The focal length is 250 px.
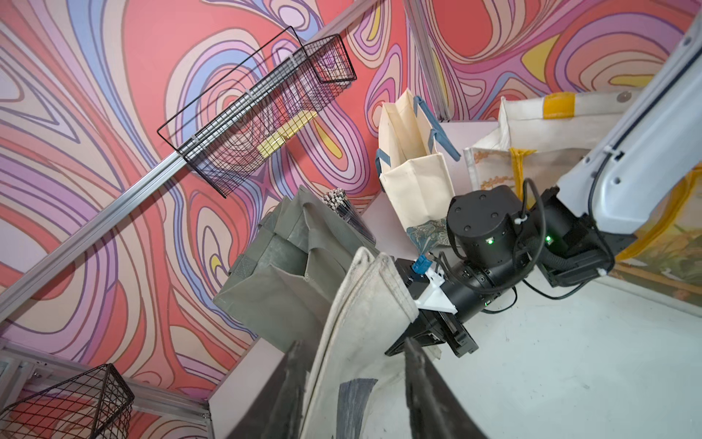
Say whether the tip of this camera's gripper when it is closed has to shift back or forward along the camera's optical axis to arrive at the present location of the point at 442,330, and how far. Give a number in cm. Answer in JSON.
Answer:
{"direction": "forward", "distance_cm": 20.6}

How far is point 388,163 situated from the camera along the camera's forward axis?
534 millimetres

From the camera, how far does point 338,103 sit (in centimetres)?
72.8

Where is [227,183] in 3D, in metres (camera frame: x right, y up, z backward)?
(-0.306, 0.074, -0.600)

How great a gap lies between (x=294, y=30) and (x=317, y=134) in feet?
0.79

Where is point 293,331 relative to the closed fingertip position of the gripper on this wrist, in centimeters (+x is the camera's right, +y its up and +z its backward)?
(-11.3, -15.4, -36.9)

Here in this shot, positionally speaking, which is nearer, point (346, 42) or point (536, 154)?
point (536, 154)

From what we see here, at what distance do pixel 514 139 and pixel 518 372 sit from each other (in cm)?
35.8

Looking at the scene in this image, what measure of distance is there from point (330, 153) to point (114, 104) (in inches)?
18.90

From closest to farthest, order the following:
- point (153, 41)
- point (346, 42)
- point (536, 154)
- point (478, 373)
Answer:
point (536, 154) → point (478, 373) → point (153, 41) → point (346, 42)

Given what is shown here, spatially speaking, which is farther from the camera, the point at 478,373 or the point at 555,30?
the point at 555,30

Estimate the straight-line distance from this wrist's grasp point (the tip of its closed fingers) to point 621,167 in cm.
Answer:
28.3

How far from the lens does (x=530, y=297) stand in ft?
1.44

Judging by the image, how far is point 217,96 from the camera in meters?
0.55

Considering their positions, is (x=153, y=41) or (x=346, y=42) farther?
(x=346, y=42)

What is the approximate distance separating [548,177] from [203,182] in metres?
0.67

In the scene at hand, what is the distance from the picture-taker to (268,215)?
515mm

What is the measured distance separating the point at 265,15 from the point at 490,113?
75.0 cm

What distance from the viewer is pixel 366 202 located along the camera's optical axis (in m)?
0.88

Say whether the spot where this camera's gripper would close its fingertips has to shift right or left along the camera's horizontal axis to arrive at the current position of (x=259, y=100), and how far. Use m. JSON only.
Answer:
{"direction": "left", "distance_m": 0.214}

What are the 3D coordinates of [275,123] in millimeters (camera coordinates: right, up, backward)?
(-200, 223, -634)

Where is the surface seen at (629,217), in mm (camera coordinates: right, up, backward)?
(258, -2, -229)

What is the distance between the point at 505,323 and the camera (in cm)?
43.4

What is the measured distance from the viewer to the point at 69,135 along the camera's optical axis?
431mm

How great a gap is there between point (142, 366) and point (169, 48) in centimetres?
66.1

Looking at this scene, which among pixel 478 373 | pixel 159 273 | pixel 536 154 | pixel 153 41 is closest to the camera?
pixel 536 154

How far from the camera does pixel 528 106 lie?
16.21 inches
